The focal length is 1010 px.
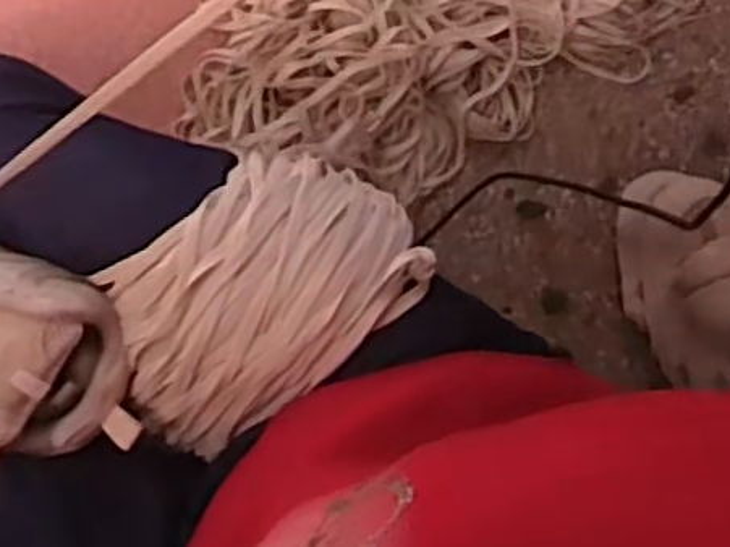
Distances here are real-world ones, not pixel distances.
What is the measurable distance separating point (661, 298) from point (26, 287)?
0.692 metres

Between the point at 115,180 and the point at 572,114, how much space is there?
626 mm

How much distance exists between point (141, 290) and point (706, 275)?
24.14 inches

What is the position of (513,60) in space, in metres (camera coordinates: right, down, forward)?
(0.152, -0.217, 1.029)

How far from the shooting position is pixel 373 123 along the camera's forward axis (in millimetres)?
977

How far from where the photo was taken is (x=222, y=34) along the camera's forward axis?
1.011 metres

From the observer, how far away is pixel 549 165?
3.585 ft

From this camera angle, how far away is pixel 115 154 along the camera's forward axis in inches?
23.33

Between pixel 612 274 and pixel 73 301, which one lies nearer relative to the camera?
pixel 73 301

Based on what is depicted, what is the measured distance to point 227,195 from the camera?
572mm

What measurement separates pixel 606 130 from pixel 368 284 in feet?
1.994

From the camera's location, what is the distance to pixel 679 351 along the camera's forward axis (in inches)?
41.21

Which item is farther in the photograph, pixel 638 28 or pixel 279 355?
pixel 638 28

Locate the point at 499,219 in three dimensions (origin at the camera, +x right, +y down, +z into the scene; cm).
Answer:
(13.9, -5.6, 105.0)

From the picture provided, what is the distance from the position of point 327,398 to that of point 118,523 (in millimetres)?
140

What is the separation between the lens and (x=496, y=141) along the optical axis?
1057 millimetres

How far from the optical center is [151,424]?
24.01 inches

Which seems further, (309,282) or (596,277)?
(596,277)

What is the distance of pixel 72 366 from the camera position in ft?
1.963

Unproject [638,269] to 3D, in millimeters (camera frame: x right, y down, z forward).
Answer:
(289, -4, 1068)

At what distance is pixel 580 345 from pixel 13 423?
0.668 m
